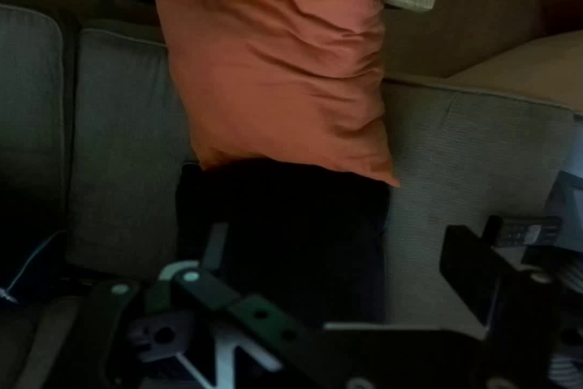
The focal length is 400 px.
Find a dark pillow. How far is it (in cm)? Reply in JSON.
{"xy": [289, 243], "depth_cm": 68.5}
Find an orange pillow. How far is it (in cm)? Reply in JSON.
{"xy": [284, 86], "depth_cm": 58.1}
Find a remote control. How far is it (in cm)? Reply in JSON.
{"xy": [521, 230], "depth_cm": 60.2}
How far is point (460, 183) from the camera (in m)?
0.631
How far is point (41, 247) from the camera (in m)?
0.773
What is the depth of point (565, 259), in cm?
91.9
